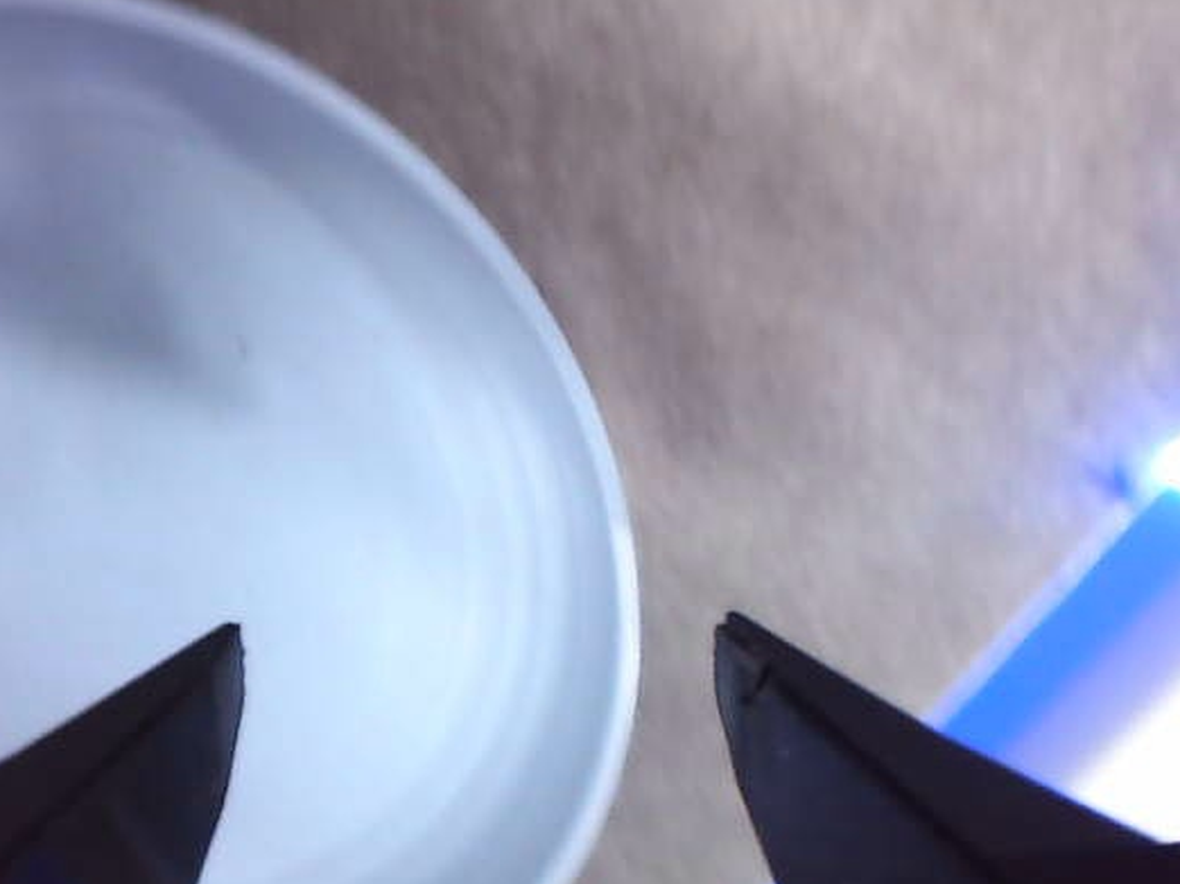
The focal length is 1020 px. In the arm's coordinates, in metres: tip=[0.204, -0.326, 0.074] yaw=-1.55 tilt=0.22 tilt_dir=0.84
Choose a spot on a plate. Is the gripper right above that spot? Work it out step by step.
Plate: pixel (139, 351)
Spot straight below the gripper: (540, 543)
Error right in the image ≈ -0.073 m
Error up in the image ≈ 0.033 m
Image right, in the arm's axes = (cos(yaw), sin(yaw)) = (cos(-1.55), sin(-1.55)) = (0.021, -1.000)
Image up, in the arm's axes = (-sin(yaw), cos(yaw)) = (1.000, 0.021)
Move = error right × image right + error up × image up = -0.073 × (0.021, -1.000) + 0.033 × (1.000, 0.021) = (0.031, 0.074) m
New position = tip + move = (0.204, -0.326) + (0.031, 0.074) = (0.235, -0.252) m
Distance to move = √(0.031² + 0.074²) = 0.080 m
Lined up (within 0.02 m)? 0.080 ≥ 0.02, so no
